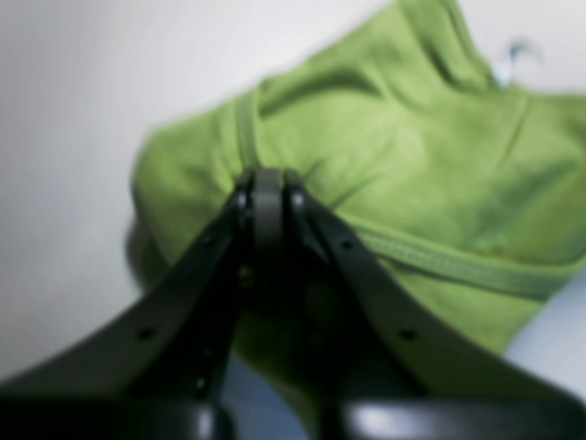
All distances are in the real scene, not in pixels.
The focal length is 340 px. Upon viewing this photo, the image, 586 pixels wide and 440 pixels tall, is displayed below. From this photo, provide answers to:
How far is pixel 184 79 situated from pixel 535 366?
25.2 cm

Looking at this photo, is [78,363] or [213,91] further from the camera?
[213,91]

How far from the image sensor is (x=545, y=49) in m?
0.228

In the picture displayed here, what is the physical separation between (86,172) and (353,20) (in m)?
0.201

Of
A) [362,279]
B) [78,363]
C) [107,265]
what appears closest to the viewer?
[78,363]

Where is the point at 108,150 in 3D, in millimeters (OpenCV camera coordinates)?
(-108, -41, 191)

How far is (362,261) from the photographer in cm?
8.0

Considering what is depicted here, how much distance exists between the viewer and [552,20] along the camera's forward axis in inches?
9.37

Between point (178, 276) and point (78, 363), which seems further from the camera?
point (178, 276)

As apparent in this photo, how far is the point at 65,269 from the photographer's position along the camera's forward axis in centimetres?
16.9

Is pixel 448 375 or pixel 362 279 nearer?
pixel 448 375

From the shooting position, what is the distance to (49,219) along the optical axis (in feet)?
0.577

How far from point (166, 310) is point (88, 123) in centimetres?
18.2

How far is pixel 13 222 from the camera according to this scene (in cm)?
17.4

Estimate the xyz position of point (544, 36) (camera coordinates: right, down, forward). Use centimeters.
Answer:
(17.0, -12.4, 23.2)

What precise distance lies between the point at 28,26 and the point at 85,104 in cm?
7.9

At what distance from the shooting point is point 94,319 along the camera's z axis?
0.537 ft

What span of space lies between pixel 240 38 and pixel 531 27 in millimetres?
199

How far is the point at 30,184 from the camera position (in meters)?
0.181

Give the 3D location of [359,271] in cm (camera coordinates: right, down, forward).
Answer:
(1.5, 1.2, 7.6)

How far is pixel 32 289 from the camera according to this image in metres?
0.165

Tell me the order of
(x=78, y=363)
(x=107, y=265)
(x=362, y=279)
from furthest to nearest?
(x=107, y=265)
(x=362, y=279)
(x=78, y=363)

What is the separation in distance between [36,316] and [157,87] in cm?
14.6
